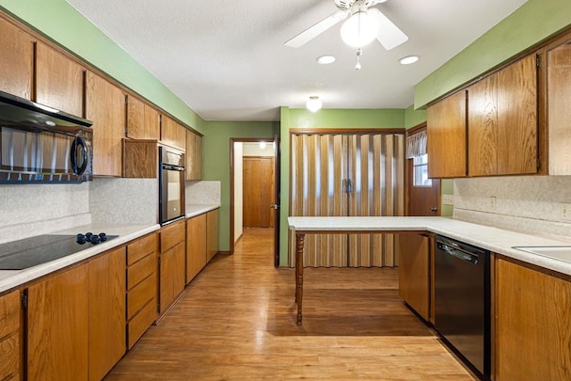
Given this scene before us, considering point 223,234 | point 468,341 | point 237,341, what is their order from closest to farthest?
point 468,341, point 237,341, point 223,234

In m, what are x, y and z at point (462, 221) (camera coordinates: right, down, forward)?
(1.71, 0.30, 2.96)

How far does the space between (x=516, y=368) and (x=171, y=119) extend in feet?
12.5

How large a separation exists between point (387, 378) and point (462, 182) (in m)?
2.03

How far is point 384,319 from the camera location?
2.84 metres

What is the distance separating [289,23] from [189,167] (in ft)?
9.50

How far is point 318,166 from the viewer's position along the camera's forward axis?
4525 millimetres

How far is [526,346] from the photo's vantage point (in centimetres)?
160

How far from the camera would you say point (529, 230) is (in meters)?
2.26

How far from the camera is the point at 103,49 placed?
2.17m

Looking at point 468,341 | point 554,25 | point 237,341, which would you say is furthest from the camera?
point 237,341

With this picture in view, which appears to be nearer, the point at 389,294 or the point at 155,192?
the point at 155,192

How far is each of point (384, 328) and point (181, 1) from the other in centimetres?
292

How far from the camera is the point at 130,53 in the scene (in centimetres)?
249

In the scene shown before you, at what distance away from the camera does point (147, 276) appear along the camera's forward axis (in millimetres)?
2417

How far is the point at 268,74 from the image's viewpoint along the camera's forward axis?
304 centimetres

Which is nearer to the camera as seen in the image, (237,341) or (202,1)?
(202,1)

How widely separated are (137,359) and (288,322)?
125cm

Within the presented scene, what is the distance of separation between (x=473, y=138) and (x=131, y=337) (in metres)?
3.00

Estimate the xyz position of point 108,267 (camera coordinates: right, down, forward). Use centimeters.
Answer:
(-110, 48, 184)

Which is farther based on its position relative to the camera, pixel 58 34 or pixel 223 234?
pixel 223 234

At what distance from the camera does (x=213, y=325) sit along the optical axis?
2.69 m

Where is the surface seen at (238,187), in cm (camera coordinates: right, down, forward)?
(-97, -6, 613)
